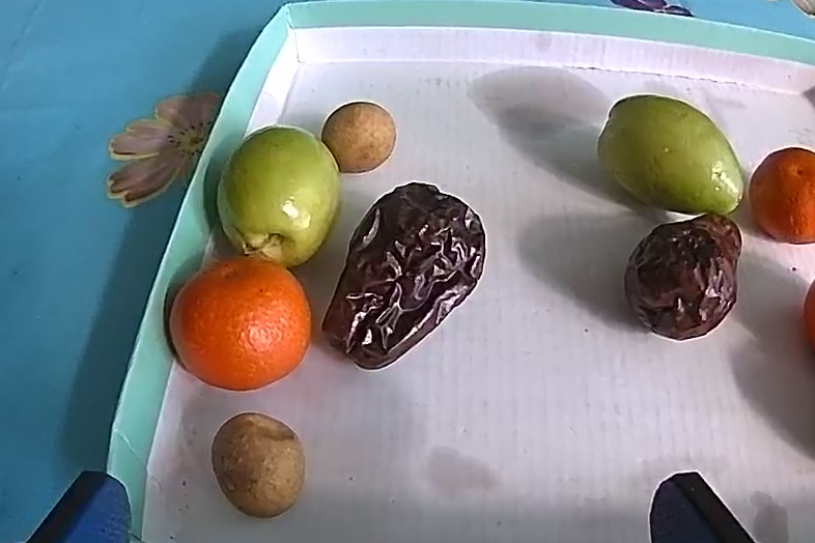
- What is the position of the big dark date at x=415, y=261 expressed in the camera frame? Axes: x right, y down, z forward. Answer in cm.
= (0.8, -1.0, 17.4)
